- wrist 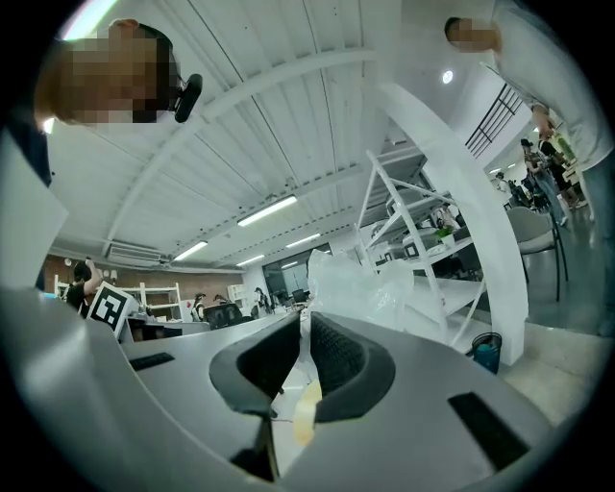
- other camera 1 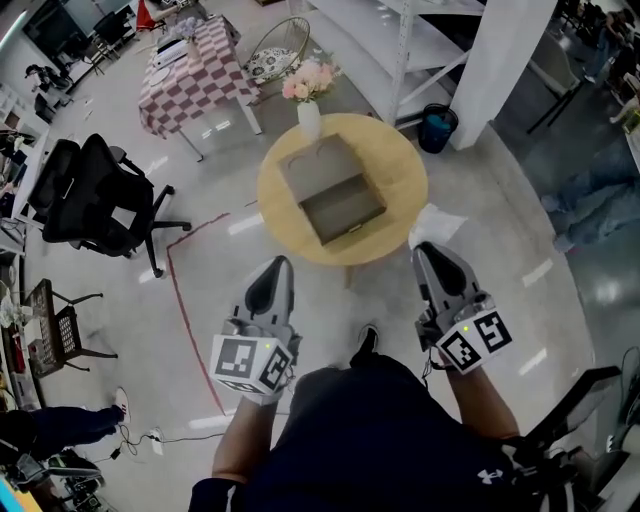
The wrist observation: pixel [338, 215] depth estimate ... 4.43 m.
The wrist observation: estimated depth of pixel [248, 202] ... 2.65 m.
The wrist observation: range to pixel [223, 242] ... 3.83 m.
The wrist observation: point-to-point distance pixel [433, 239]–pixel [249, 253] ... 5.04 m.
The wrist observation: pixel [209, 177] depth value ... 1.79 m.
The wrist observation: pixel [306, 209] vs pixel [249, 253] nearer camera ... Pixel [306, 209].
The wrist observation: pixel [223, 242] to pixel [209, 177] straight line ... 2.47 m.
